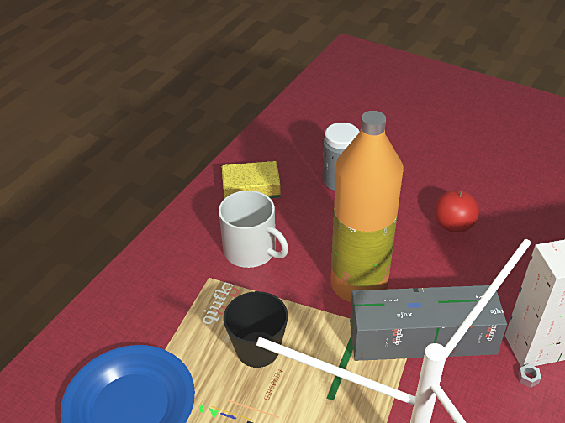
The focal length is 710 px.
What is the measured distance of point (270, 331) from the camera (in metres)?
1.015

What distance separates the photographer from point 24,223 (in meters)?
2.493

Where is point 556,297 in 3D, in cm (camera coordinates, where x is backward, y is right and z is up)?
(-86.8, 33.8, -10.7)

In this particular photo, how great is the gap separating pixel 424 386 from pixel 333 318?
1.068ft

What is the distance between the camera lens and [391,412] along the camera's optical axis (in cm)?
93.1

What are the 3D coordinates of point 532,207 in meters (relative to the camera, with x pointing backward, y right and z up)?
(-1.203, 0.428, 0.006)

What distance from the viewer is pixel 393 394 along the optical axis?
0.757 m

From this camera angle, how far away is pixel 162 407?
940 millimetres

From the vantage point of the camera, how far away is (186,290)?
108.6 centimetres

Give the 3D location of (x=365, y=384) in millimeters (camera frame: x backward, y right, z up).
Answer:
(-754, 88, -184)

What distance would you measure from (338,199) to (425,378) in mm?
306

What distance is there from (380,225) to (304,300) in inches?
7.56

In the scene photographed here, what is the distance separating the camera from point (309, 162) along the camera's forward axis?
1.298m

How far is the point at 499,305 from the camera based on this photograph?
964 millimetres

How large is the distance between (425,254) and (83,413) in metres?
0.556

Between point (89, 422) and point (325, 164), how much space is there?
1.816ft

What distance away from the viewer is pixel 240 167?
124.0 centimetres
